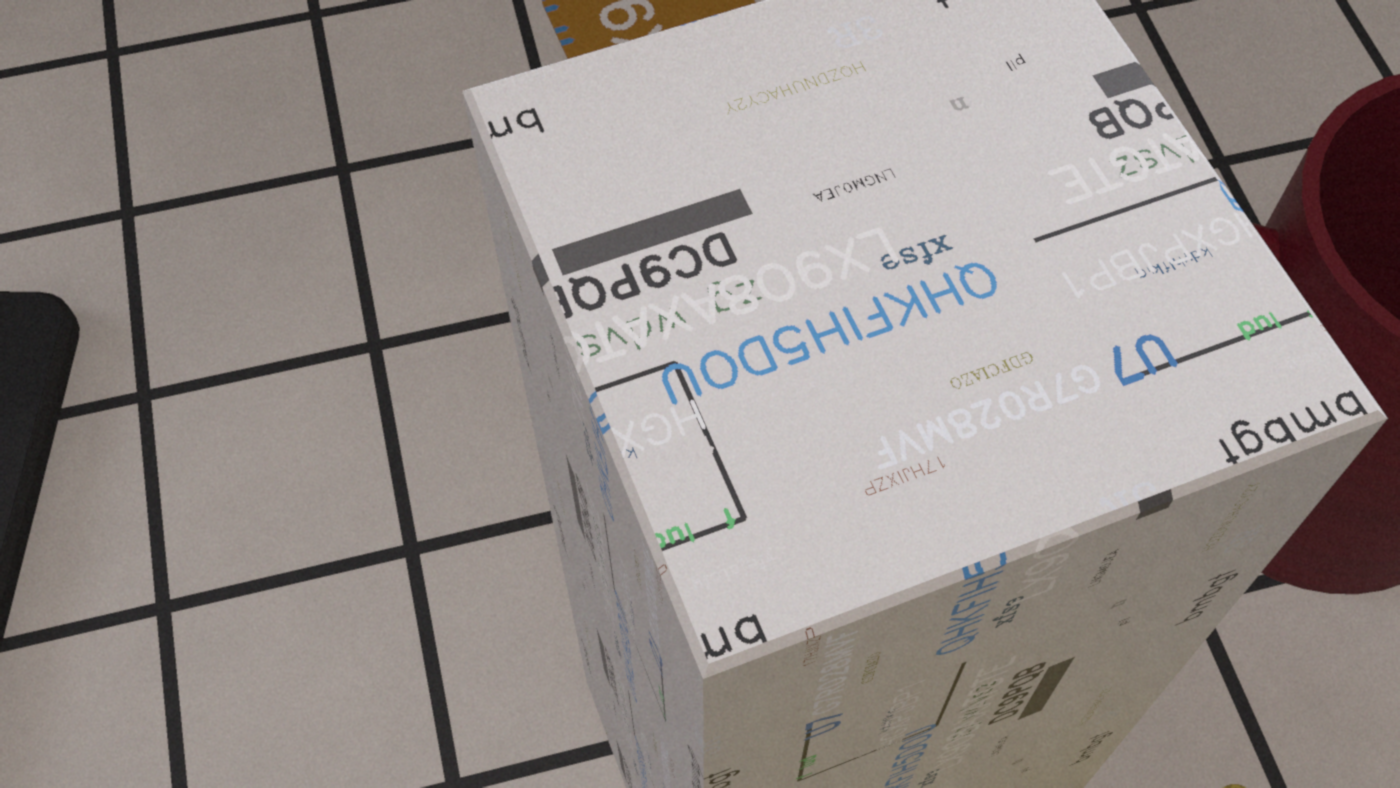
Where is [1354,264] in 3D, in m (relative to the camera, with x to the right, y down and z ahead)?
(0.144, -0.028, 0.335)

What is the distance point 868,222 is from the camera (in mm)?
148

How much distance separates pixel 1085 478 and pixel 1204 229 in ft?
0.100

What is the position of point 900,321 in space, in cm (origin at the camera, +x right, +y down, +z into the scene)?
(1.9, -0.7, 14.2)

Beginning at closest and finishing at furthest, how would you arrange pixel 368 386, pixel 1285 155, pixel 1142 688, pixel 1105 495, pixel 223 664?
pixel 1105 495 → pixel 1142 688 → pixel 223 664 → pixel 368 386 → pixel 1285 155

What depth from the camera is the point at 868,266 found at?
14.5 cm

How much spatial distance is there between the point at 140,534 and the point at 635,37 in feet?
0.590

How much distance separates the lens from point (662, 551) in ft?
0.429

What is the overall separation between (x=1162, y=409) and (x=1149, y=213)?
22 millimetres

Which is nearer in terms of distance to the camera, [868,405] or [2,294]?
[868,405]

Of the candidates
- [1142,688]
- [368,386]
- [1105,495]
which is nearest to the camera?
[1105,495]

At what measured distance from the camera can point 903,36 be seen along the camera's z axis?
0.159 meters

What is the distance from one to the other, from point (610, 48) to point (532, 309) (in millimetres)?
28

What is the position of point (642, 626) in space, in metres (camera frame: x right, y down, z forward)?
(-0.006, 0.025, 0.162)

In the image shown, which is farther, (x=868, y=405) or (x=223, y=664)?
(x=223, y=664)

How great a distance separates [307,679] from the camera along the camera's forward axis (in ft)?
1.057

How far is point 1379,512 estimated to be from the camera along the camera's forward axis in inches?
11.66

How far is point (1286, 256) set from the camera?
10.86 inches

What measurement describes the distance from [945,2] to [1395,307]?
22.4 cm

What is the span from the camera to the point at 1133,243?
14.6cm

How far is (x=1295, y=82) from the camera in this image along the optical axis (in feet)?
1.316

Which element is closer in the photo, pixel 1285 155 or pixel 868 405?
pixel 868 405

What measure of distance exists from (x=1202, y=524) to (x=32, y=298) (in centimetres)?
29.9
